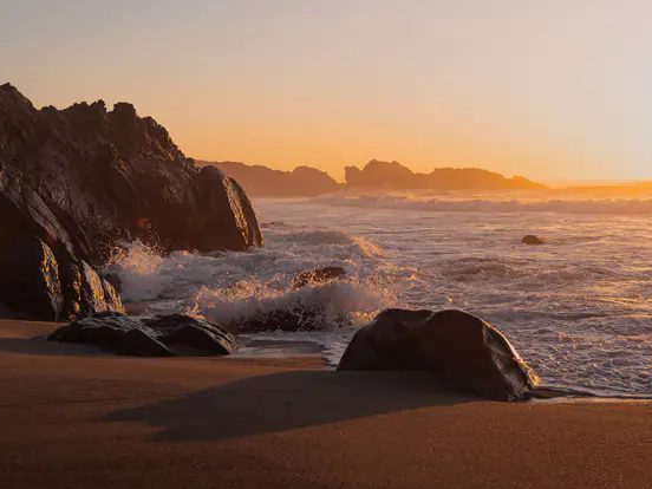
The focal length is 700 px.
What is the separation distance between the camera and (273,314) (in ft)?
29.7

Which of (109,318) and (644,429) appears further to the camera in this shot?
(109,318)

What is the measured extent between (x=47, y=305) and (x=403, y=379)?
16.5 feet

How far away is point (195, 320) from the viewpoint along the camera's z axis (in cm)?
675

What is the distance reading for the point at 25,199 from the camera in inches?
513

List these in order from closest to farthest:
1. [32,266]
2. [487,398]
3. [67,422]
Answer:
[67,422] → [487,398] → [32,266]

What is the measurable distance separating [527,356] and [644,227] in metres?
24.7

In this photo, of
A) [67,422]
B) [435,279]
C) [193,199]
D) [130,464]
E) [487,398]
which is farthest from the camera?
[193,199]

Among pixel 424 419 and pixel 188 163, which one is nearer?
pixel 424 419

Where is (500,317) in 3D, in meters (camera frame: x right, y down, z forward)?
(2.18, 0.92, 8.98)

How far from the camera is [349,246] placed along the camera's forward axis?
21193 millimetres

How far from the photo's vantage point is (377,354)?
5214mm

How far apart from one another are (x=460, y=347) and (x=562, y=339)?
3075 mm

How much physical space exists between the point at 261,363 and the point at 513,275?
8711mm

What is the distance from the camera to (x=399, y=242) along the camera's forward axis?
2419cm

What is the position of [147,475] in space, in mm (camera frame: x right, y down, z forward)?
(-593, 766, 2286)

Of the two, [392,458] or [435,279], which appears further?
[435,279]

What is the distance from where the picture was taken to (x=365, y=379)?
4688mm

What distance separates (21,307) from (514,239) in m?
19.0

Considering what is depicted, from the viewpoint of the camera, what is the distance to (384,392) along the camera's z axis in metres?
4.28

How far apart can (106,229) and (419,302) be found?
31.8 ft

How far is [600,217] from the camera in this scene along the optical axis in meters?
38.4

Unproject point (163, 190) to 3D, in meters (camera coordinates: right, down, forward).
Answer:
(-4.68, -1.55, 20.03)
